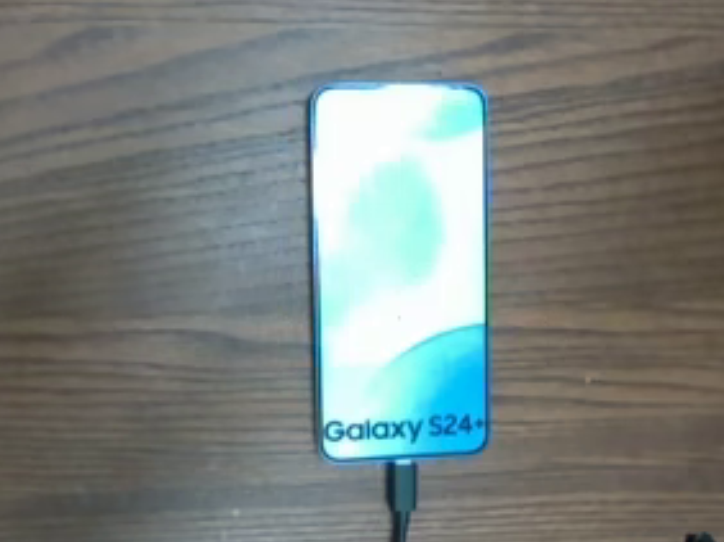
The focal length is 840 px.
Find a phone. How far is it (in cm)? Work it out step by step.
Location: (399, 132)
Edge pixels: (400, 83), (400, 458)
Size in pixels = 458 - 83 = 375 px
True size ~ 15.7 cm
Depth = focal length * true size / size in pixels = 840 * 15.7 / 375 = 35.2 cm
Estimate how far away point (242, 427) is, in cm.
35.6
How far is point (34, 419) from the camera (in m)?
0.344
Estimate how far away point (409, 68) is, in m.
0.355
